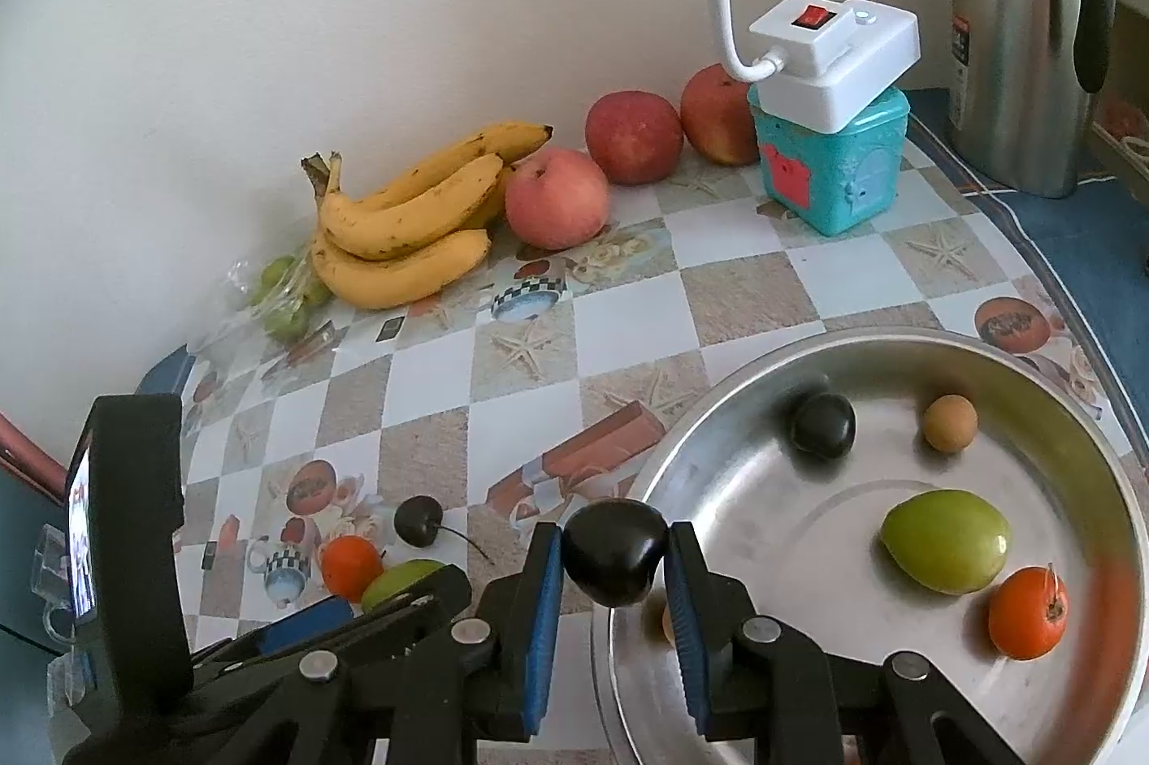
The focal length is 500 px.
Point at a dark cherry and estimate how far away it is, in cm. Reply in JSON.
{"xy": [612, 546], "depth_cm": 10.9}
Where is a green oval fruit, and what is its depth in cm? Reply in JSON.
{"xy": [946, 538], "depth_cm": 14.5}
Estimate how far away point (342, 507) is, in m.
0.275
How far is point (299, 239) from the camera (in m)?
0.434
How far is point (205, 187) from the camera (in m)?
0.369
